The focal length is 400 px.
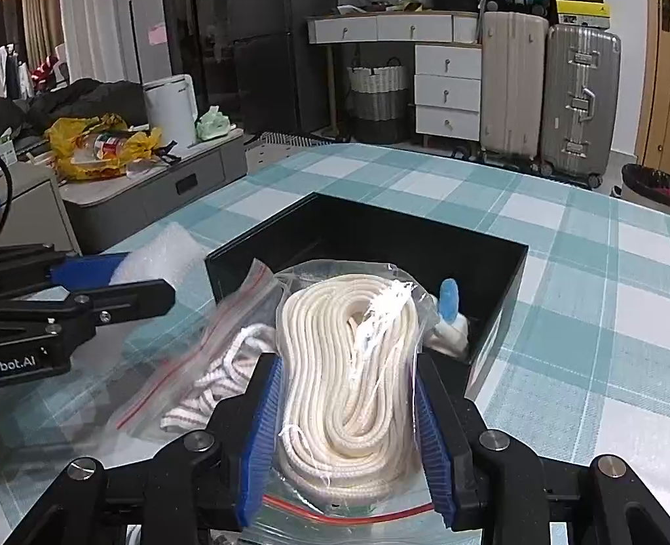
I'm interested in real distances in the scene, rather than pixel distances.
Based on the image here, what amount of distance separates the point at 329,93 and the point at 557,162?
1.426 m

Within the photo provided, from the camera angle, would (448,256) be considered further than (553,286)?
No

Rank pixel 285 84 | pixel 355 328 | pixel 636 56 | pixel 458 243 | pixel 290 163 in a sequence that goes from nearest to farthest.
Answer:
pixel 355 328
pixel 458 243
pixel 290 163
pixel 636 56
pixel 285 84

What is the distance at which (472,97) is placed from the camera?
1.713 m

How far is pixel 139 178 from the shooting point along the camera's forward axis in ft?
3.038

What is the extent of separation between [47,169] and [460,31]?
5.773 feet

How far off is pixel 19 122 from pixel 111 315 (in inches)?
72.31

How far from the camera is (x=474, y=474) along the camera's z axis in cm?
7.0

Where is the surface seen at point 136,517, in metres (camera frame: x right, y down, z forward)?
(-0.040, 0.049, 0.062)

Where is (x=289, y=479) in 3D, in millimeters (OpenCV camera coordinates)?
(-14, 61, 107)

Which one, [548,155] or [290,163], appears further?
[548,155]

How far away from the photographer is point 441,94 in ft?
5.895

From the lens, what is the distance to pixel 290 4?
1909mm

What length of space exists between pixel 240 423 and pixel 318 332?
0.163 ft

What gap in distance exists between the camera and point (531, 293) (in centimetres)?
31.2

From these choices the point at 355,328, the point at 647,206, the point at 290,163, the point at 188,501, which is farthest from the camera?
the point at 647,206

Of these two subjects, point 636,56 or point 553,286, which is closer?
point 553,286

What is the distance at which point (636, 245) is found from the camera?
1.185ft

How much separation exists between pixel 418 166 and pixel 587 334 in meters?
0.377

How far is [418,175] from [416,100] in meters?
1.554

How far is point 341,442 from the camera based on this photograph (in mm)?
107

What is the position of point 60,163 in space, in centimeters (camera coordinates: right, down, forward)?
(-83.1, -32.4, 97.5)

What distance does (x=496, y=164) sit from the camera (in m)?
1.787
